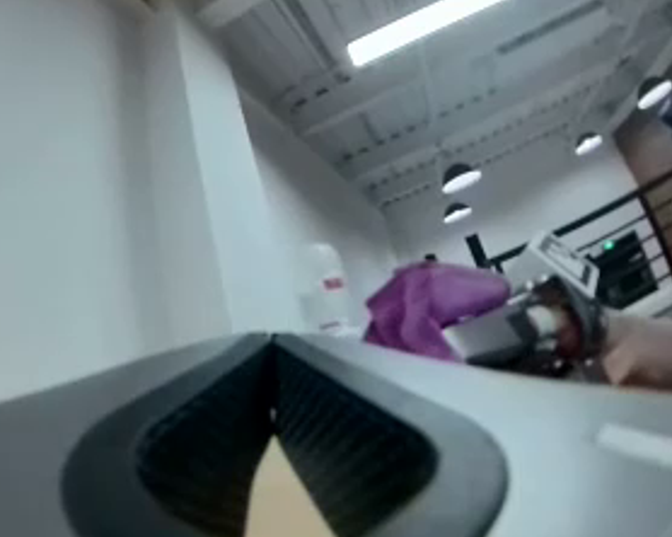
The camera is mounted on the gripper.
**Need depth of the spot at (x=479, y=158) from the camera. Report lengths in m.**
Around 4.85 m.

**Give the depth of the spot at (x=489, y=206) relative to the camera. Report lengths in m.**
5.02 m, roughly.

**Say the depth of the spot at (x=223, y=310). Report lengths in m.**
Around 1.12 m.

